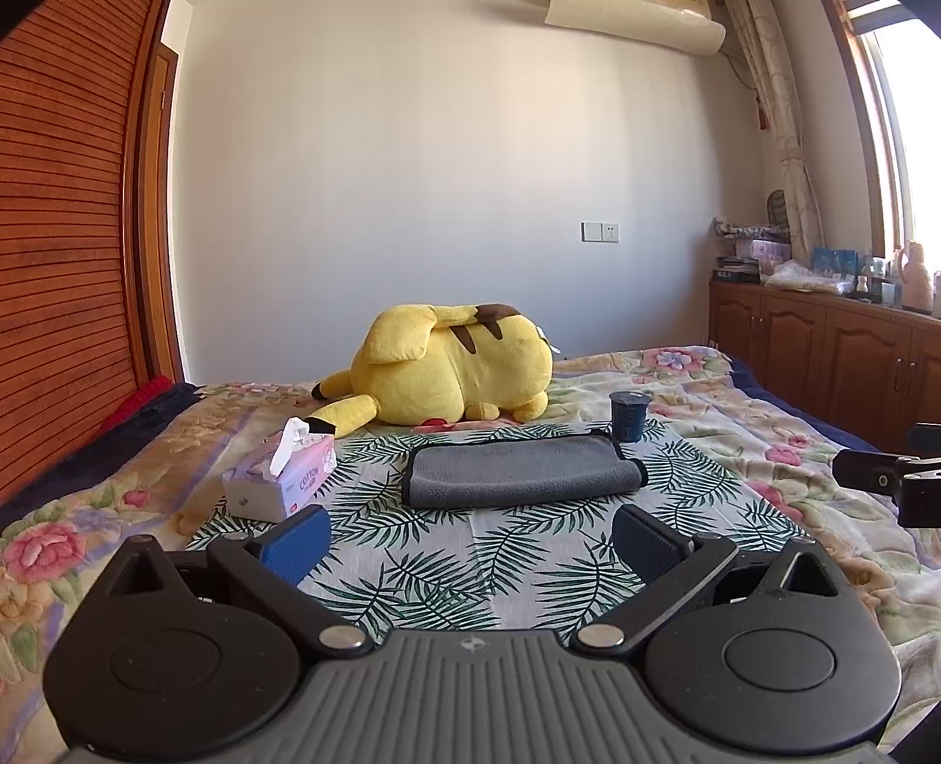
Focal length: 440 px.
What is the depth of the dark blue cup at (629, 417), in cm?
69.0
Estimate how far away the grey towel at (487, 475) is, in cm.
54.1
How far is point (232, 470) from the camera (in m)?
0.456
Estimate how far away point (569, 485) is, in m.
0.494
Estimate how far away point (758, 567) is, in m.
0.079
